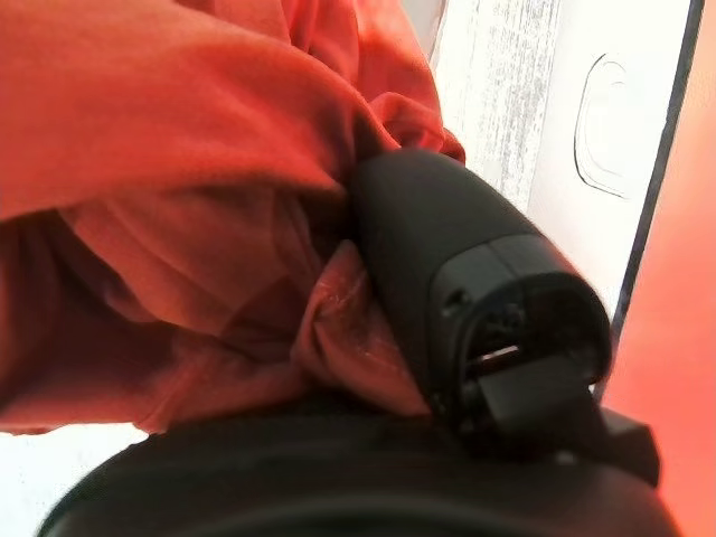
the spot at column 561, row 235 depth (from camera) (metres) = 1.570
